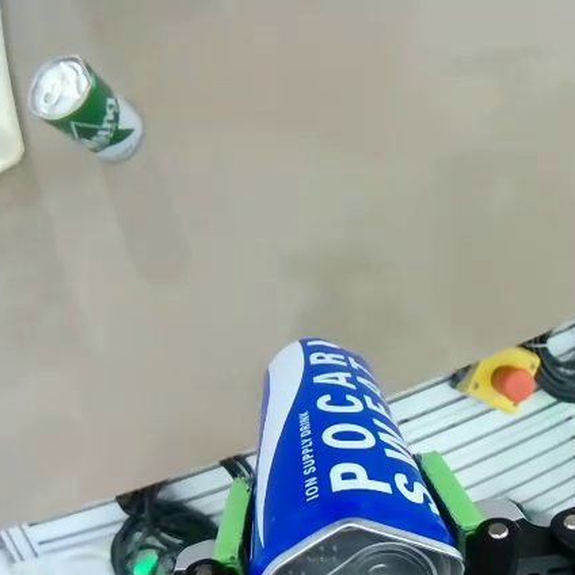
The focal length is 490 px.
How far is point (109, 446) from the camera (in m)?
0.447
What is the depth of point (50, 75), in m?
0.276
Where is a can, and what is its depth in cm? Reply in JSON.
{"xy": [357, 568], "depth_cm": 9.5}
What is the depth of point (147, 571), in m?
0.562
